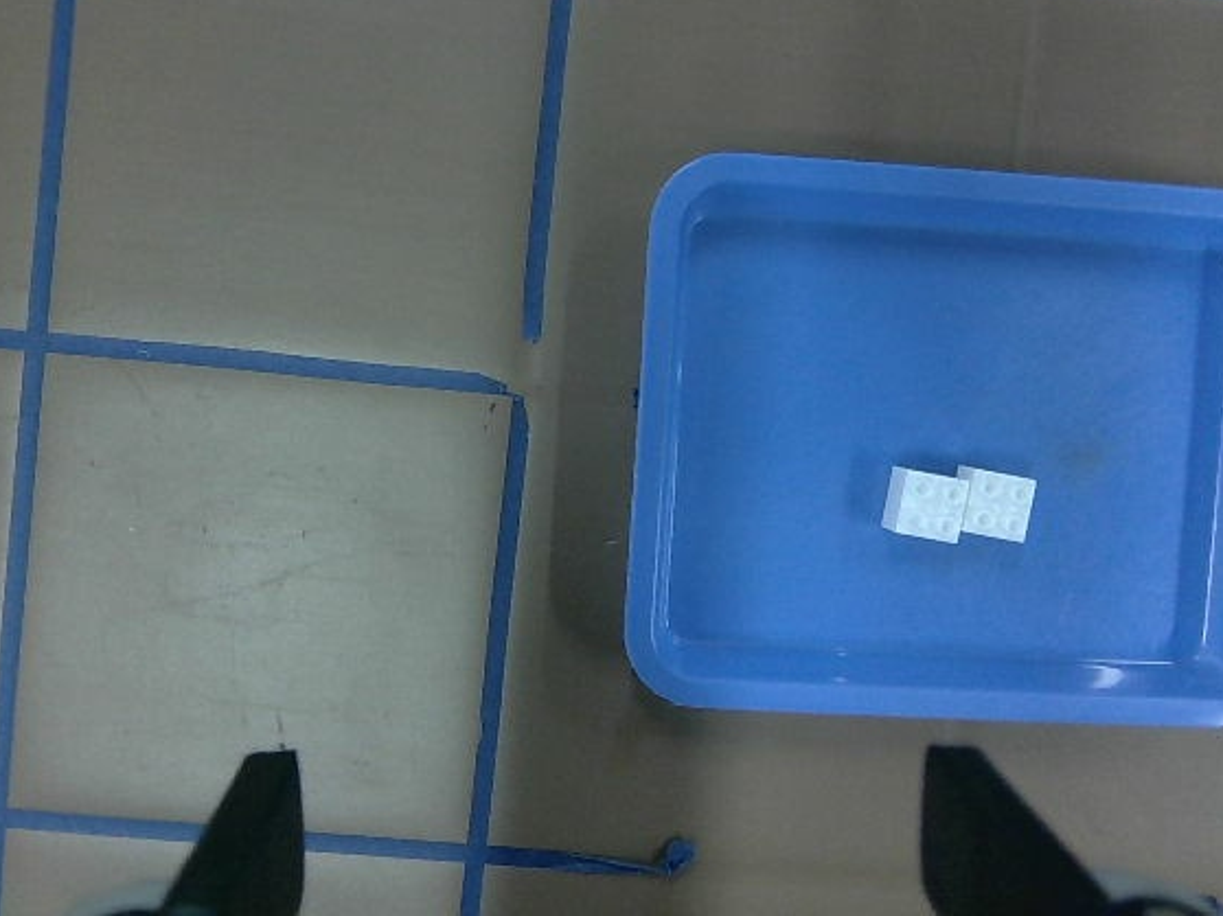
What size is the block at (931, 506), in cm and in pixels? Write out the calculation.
Physical size ≈ 3.6 cm
Opposite edges: (888, 498), (964, 513)
Size in pixels = √((964 - 888)² + (513 - 498)²) = 77 px
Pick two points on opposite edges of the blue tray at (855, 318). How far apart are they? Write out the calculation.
Physical size ≈ 26.5 cm
Opposite edges: (927, 714), (952, 172)
Size in pixels = √((952 - 927)² + (714 - 172)²) = 543 px
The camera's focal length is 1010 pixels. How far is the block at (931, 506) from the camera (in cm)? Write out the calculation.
Depth = focal length · physical size / size in pixels = 1010 · 3.6 / 77 = 47.2 cm
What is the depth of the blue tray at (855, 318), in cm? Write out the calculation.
Depth = focal length · physical size / size in pixels = 1010 · 26.5 / 543 = 49.3 cm
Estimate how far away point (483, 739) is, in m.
0.516
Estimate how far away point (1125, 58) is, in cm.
51.8
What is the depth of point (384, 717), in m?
0.514
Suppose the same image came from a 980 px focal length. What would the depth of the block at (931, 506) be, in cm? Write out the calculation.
Depth = focal length · physical size / size in pixels = 980 · 3.6 / 77 = 45.8 cm
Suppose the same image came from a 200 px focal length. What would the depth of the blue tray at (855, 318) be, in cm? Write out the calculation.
Depth = focal length · physical size / size in pixels = 200 · 26.5 / 543 = 9.8 cm
